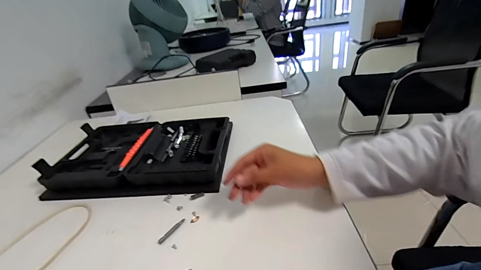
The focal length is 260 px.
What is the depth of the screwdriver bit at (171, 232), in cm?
37.0
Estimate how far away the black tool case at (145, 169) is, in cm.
53.6
